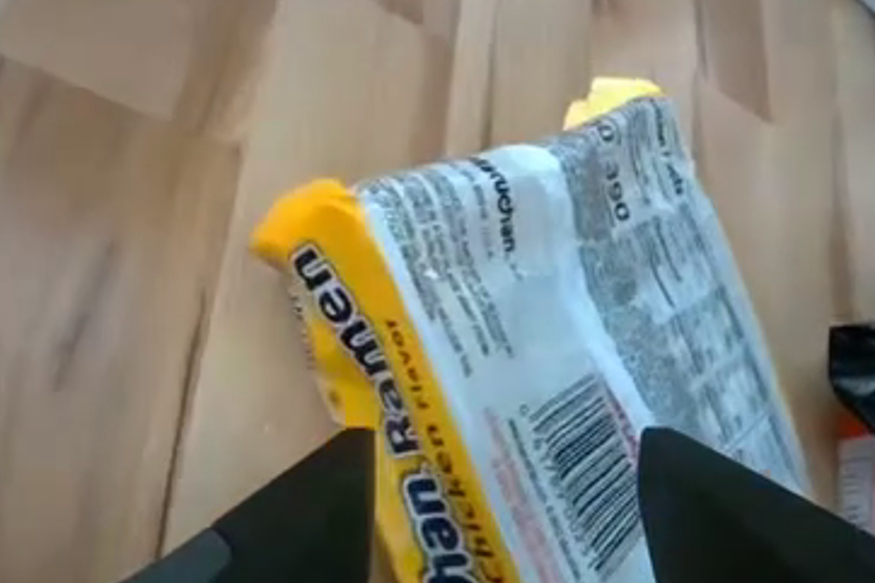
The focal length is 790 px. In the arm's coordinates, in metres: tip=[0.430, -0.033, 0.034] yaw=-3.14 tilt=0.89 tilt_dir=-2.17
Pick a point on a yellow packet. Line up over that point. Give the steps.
Yellow packet: at (552, 492)
Going straight down, the gripper lands at: (476, 477)
Offset right in the picture ≈ 0.015 m
Offset up in the picture ≈ -0.001 m
Picture right, in the arm's axes = (cos(yaw), sin(yaw)) = (cos(-3.14), sin(-3.14)) = (-1.000, -0.002)
Picture up, in the arm's axes = (-sin(yaw), cos(yaw)) = (0.002, -1.000)
Move = offset right · picture right + offset up · picture up = 0.015 · (-1.000, -0.002) + (-0.001) · (0.002, -1.000) = (-0.015, 0.001) m
New position = tip + move = (0.430, -0.033) + (-0.015, 0.001) = (0.415, -0.032) m
Length of the move = √((-0.015)² + 0.001²) = 0.015 m
Lined up already (within 0.02 m)? 0.015 < 0.02, so yes
